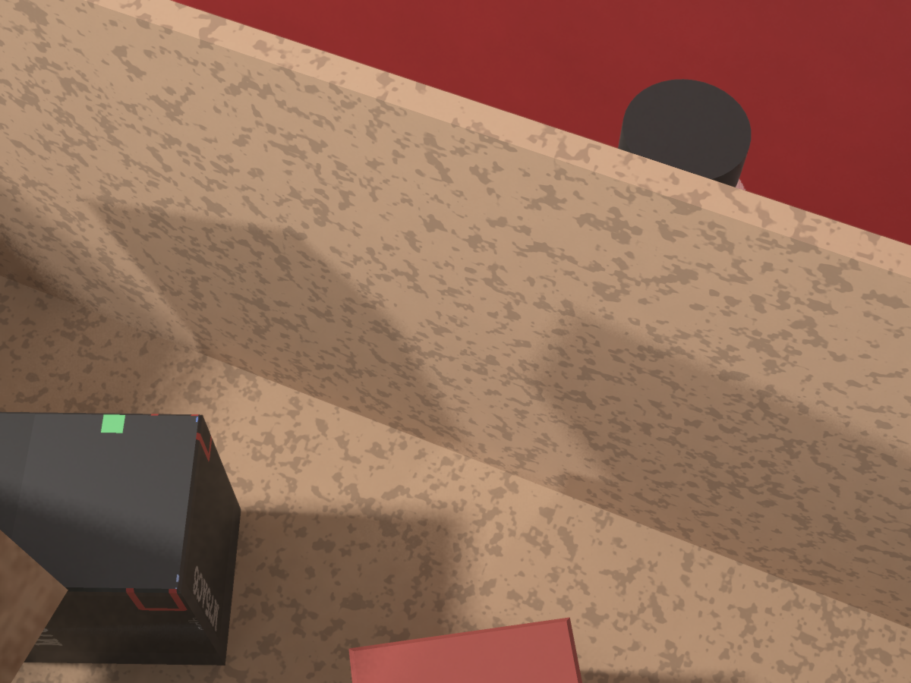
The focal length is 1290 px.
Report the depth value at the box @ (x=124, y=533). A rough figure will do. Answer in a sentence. The distance from the camera to the box @ (x=124, y=533) is 32 cm.
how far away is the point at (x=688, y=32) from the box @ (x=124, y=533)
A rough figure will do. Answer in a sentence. The direct distance between the box @ (x=124, y=533) and the point at (x=688, y=32) works out to 43 cm.
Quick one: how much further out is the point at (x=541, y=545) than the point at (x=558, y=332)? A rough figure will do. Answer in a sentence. How much farther the point at (x=541, y=545) is than the point at (x=558, y=332) from the camera: 8 cm.
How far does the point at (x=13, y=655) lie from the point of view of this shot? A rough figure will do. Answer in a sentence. The point at (x=13, y=655) has a depth from the camera of 29 cm.
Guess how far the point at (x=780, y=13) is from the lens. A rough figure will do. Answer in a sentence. From the lens, the point at (x=780, y=13) is about 61 cm away.
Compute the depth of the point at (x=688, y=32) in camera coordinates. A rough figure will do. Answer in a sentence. Relative to the camera, the point at (x=688, y=32) sits at a depth of 65 cm.
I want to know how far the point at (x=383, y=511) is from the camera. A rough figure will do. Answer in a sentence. The point at (x=383, y=511) has a depth from the camera of 40 cm.
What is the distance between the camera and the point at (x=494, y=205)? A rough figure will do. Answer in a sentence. From the look of it, the point at (x=494, y=205) is 28 cm from the camera.
